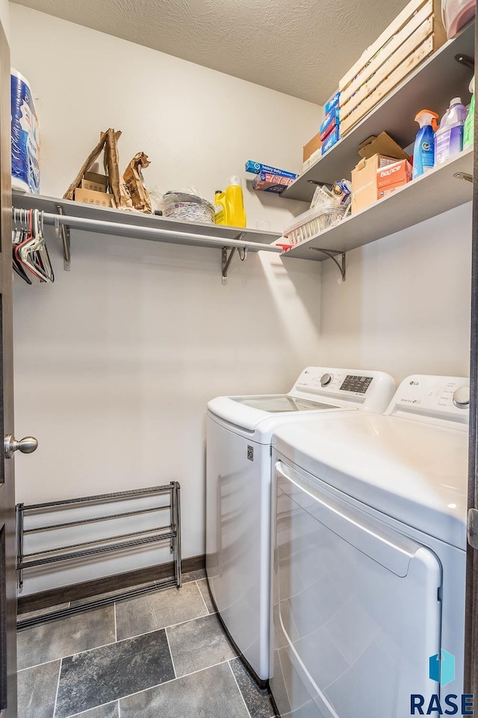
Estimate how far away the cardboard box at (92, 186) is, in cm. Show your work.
Endpoints: (80, 183), (106, 188)
Real size ≈ 12.2 cm
Size in pixels = √((106 − 80)² + (188 − 183)²) = 26 px
Focal length ≈ 330 px
Depth = focal length × real size / size in pixels = 330 × 12.2 / 26 = 154.8 cm
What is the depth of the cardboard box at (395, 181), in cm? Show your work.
Endpoints: (376, 186), (412, 166)
Real size ≈ 15.5 cm
Size in pixels = √((412 − 376)² + (186 − 166)²) = 41 px
Depth = focal length × real size / size in pixels = 330 × 15.5 / 41 = 124.8 cm
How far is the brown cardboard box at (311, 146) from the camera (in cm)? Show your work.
Endpoints: (318, 133), (303, 162)
Real size ≈ 18.2 cm
Size in pixels = √((318 − 303)² + (162 − 133)²) = 33 px
Depth = focal length × real size / size in pixels = 330 × 18.2 / 33 = 182.0 cm
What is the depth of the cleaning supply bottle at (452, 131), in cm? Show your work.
Endpoints: (454, 97), (446, 161)
Real size ≈ 20.0 cm
Size in pixels = √((454 − 446)² + (161 − 97)²) = 64 px
Depth = focal length × real size / size in pixels = 330 × 20.0 / 64 = 103.1 cm
